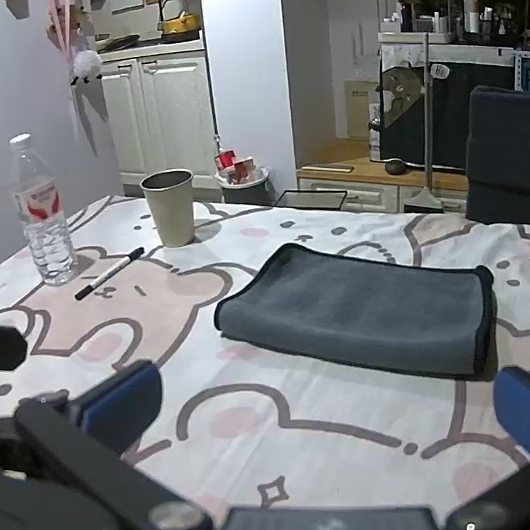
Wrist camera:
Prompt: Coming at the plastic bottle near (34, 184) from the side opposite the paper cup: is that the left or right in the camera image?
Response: Left

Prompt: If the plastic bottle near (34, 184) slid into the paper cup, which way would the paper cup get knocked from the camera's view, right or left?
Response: Right

